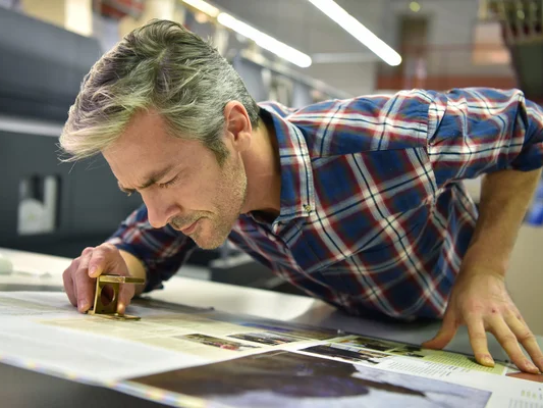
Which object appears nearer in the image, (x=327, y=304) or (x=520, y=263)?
(x=327, y=304)

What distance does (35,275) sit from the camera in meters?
1.36

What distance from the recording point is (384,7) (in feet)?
31.7

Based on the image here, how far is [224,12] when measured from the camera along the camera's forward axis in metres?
3.38

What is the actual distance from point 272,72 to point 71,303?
3.65 meters

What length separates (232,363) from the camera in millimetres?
630

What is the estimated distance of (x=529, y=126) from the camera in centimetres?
120

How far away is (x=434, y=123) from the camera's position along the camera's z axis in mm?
1105

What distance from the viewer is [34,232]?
86.3 inches

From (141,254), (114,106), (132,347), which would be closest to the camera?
(132,347)

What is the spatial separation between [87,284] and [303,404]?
0.63 metres

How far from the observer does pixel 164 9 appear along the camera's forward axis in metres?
4.64

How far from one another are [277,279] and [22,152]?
2006mm

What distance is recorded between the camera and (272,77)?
451cm

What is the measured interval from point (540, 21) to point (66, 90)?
10.5 ft

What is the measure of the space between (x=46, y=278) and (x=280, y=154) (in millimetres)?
648

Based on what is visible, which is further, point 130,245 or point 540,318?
point 540,318

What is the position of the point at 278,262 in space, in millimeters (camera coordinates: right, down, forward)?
(17, 139, 1362)

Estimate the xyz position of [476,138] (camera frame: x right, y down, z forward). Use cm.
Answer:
(40, -13, 113)

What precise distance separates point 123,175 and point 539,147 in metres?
0.85

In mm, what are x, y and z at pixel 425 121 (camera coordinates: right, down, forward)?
(296, -158, 1106)

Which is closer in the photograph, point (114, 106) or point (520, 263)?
point (114, 106)

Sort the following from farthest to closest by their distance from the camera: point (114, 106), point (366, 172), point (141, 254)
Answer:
point (141, 254)
point (366, 172)
point (114, 106)
